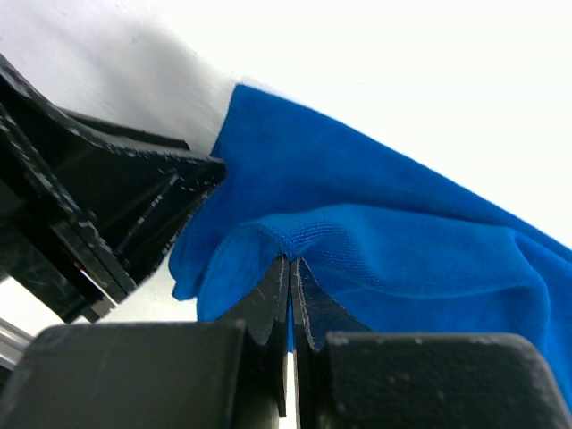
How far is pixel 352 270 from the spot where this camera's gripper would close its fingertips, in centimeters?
4.5

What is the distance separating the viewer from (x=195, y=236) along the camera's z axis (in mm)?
215

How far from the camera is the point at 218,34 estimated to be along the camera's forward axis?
0.187 meters

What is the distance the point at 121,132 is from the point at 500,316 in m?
0.232

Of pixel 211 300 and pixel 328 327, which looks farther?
pixel 211 300

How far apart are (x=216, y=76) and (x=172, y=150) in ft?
0.204

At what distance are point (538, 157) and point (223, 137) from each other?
182 millimetres

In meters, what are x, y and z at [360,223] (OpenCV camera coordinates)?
(0.036, 0.002, 0.187)

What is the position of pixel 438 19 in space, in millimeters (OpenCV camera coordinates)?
(75, -104, 179)

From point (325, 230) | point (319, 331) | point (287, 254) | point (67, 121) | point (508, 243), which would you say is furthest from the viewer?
point (508, 243)

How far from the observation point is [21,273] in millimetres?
108

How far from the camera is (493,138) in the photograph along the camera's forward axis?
199 millimetres

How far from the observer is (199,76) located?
195mm

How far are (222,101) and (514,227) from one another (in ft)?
0.611

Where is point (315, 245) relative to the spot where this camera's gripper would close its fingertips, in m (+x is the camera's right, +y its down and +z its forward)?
(0.012, -0.005, 0.025)

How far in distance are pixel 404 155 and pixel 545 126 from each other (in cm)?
8.0

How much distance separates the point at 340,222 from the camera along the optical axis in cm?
18.1

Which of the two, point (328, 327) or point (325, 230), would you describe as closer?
point (328, 327)

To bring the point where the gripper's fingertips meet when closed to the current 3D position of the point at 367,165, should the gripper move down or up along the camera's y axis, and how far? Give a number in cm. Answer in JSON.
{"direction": "up", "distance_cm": 4.9}

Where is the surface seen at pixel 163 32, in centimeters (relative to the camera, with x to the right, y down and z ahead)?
(-7.0, -10.1, 18.8)

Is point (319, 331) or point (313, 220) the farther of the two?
point (313, 220)

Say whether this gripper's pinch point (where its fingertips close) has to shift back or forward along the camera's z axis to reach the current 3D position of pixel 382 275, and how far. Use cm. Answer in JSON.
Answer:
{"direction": "forward", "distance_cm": 3.4}

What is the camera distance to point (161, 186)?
15.8 cm

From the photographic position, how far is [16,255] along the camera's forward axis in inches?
4.10

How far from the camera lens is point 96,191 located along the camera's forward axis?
0.419 feet

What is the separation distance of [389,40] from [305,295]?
15.2 centimetres

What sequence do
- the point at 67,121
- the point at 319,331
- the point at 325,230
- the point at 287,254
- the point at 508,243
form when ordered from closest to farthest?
the point at 319,331, the point at 67,121, the point at 287,254, the point at 325,230, the point at 508,243
